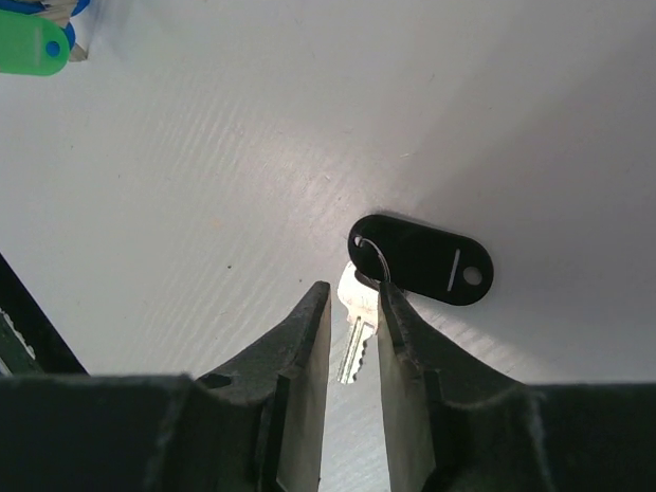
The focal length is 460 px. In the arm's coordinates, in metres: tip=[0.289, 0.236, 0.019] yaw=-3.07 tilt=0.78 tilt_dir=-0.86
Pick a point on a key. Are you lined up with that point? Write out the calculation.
Key: pixel (359, 296)
Spot straight below the gripper: (364, 282)
Offset right in the picture ≈ -0.002 m
Offset up in the picture ≈ -0.006 m
Picture right, in the arm's axes = (cos(yaw), sin(yaw)) = (cos(-3.07), sin(-3.07)) = (-0.997, -0.072)
Picture up, in the arm's axes = (-sin(yaw), cos(yaw)) = (0.072, -0.997)
Move = offset right × picture right + offset up × picture up = -0.002 × (-0.997, -0.072) + (-0.006) × (0.072, -0.997) = (0.002, 0.006) m
New position = tip + move = (0.289, 0.236) + (0.002, 0.006) = (0.291, 0.242) m
Distance to move = √(0.002² + 0.006²) = 0.006 m
Lined up (within 0.02 m)? 0.006 < 0.02, so yes
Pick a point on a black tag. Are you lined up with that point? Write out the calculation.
Black tag: pixel (439, 263)
Spot straight below the gripper: (364, 282)
Offset right in the picture ≈ 0.027 m
Offset up in the picture ≈ 0.012 m
Picture right, in the arm's axes = (cos(yaw), sin(yaw)) = (cos(-3.07), sin(-3.07)) = (-0.997, -0.072)
Picture up, in the arm's axes = (-sin(yaw), cos(yaw)) = (0.072, -0.997)
Move = offset right × picture right + offset up × picture up = 0.027 × (-0.997, -0.072) + 0.012 × (0.072, -0.997) = (-0.026, -0.014) m
New position = tip + move = (0.289, 0.236) + (-0.026, -0.014) = (0.263, 0.222) m
Distance to move = √((-0.026)² + (-0.014)²) = 0.030 m
Lined up (within 0.02 m)? 0.030 ≥ 0.02, so no
